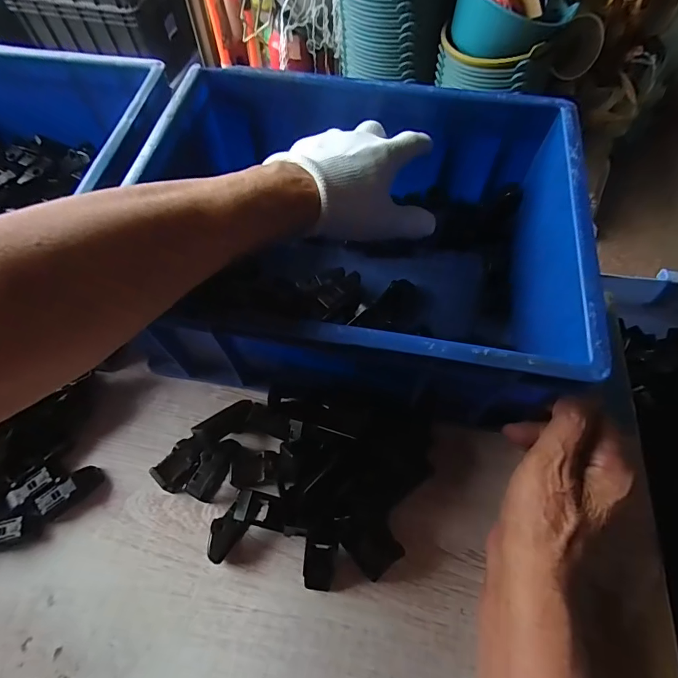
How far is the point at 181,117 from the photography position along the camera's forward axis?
14.20 inches

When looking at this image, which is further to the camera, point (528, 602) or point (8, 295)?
point (528, 602)

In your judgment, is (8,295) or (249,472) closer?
(8,295)

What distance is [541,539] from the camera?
0.239 m

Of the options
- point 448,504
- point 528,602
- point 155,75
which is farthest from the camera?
point 155,75

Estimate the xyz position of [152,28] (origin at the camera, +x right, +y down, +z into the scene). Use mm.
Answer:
(-760, -1264, 1701)

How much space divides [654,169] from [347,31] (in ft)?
4.022

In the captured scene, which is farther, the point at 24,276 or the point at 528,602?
the point at 528,602

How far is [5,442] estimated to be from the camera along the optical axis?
31.4 cm

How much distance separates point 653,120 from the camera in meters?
1.593

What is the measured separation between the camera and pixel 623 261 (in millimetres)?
1375

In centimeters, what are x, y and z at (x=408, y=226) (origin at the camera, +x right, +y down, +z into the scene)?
(5.8, -9.5, 35.0)

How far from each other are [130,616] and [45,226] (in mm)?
266

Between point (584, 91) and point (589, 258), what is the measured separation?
143.3 cm

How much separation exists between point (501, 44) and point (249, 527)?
121.8cm

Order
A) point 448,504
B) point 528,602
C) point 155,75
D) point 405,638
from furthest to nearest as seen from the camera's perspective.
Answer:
point 155,75
point 448,504
point 405,638
point 528,602

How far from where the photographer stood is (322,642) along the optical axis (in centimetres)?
28.4

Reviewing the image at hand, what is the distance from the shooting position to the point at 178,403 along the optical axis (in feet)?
1.199

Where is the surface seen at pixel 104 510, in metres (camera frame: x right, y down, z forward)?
(-0.182, 0.134, 0.324)

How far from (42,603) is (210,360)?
20.5 cm

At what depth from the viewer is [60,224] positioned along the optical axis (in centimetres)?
18.0

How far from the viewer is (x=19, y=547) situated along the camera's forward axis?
309 millimetres

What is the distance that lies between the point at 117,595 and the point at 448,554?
23.9cm
